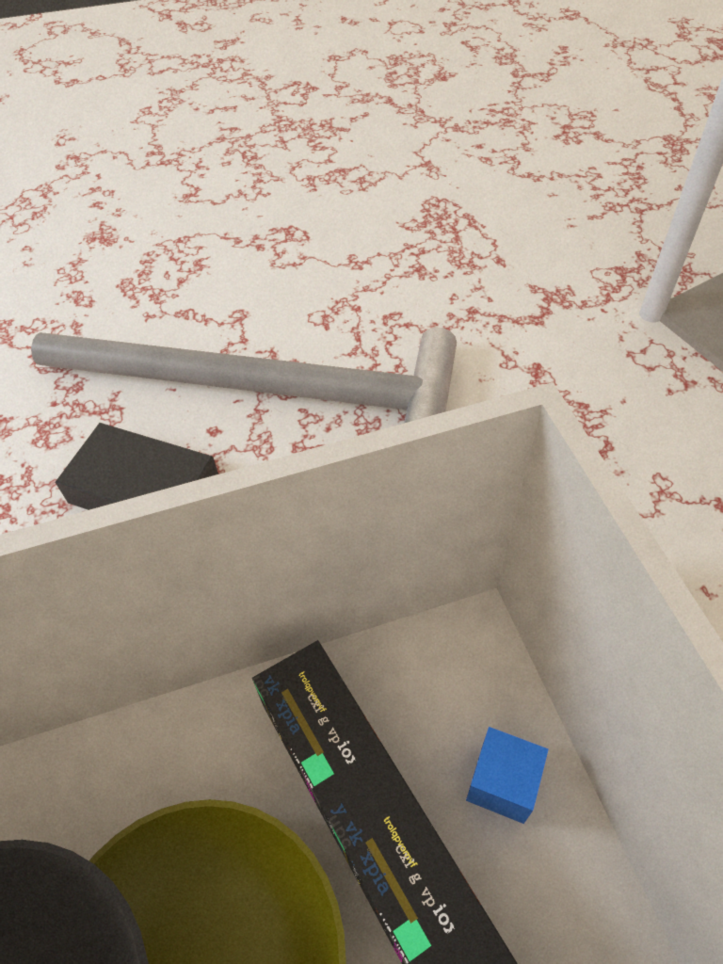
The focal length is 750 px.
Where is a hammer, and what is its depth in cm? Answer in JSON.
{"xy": [265, 373], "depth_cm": 53.6}
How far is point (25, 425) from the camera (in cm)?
54.6
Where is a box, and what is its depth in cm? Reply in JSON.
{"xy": [128, 468], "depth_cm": 48.7}
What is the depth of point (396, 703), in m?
0.42
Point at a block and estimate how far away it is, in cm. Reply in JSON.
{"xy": [507, 775], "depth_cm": 36.3}
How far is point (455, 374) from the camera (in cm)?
56.2
